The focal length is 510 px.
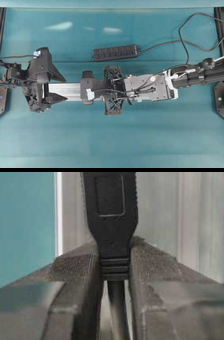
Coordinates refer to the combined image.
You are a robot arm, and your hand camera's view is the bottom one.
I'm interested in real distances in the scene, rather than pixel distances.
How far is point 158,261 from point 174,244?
0.196ft

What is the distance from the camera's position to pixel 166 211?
18.6cm

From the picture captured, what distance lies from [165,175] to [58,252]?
50mm

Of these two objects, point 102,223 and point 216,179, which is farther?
point 216,179

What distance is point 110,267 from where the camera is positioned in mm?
153

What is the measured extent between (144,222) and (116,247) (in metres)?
0.04

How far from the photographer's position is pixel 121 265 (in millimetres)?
153

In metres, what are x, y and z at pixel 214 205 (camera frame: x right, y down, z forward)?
(0.038, -0.018, 0.186)

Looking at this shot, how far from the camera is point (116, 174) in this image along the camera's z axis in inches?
5.56

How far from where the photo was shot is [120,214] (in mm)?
146

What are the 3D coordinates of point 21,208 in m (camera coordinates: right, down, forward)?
(-0.034, -0.018, 0.196)

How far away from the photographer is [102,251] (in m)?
0.15

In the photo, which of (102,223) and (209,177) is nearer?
(102,223)

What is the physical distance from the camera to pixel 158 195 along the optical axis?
185 millimetres

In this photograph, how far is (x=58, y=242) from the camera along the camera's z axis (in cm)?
19.4
